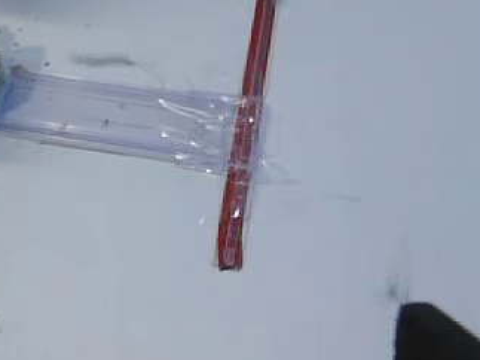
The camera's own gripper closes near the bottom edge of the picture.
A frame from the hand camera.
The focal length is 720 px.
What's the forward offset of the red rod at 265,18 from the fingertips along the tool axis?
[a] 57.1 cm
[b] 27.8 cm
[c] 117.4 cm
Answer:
b
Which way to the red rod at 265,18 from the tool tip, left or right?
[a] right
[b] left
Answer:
a
